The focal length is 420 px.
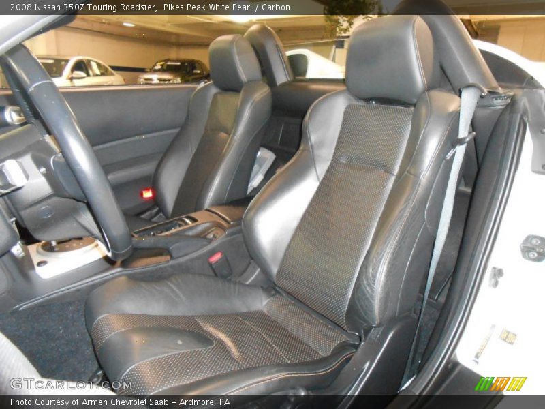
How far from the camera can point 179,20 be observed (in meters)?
7.12

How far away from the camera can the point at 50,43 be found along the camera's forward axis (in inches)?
181

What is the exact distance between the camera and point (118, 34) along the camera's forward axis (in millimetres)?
7398

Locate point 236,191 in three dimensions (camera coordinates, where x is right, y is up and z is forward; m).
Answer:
(-0.17, 0.06, 1.99)

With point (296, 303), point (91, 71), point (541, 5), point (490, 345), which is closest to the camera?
point (490, 345)

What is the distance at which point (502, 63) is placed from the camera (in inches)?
52.7

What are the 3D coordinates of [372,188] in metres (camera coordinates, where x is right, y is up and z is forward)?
(0.30, 0.05, 1.26)

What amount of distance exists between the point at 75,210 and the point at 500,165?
3.45 feet

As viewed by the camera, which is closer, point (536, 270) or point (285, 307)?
point (536, 270)

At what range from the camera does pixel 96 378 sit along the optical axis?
1375 mm

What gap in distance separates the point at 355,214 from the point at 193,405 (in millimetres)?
700

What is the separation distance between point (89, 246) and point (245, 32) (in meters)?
1.44

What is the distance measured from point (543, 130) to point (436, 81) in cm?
32

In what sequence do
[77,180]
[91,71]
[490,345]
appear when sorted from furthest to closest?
[91,71] → [490,345] → [77,180]

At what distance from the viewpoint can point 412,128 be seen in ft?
3.86

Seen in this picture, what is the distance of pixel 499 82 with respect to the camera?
1368 millimetres

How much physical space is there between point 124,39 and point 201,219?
23.9 ft

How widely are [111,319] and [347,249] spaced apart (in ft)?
2.28

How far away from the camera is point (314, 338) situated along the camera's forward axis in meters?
1.26

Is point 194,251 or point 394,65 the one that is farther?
point 194,251

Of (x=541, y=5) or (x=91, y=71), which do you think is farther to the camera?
(x=91, y=71)

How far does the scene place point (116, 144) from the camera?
7.56 feet

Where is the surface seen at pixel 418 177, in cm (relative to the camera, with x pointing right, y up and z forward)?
(37, 7, 108)
